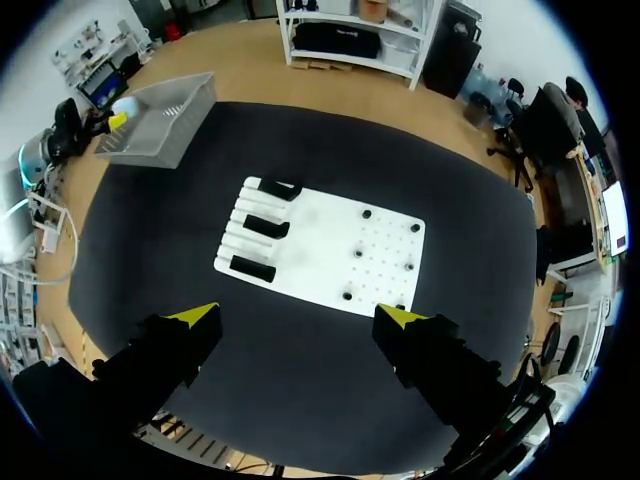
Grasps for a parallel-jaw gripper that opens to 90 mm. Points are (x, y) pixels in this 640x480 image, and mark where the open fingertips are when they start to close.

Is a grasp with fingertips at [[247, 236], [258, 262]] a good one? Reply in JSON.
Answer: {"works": false, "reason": "misses"}

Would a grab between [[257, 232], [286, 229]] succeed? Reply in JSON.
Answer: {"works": false, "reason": "too_narrow"}

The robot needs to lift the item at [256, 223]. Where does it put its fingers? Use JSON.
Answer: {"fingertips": [[264, 243], [273, 216]]}

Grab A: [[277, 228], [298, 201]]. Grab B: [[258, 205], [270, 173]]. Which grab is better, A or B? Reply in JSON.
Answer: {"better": "B", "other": "finger_hits_object"}

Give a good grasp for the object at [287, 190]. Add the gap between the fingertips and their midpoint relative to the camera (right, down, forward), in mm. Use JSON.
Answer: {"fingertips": [[276, 205], [286, 182]], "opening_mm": 40, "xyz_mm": [-37, -60, 313]}

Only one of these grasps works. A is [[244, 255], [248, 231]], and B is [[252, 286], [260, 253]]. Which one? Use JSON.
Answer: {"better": "B", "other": "misses"}

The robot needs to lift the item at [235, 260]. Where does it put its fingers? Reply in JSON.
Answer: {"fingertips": [[251, 284], [260, 255]]}

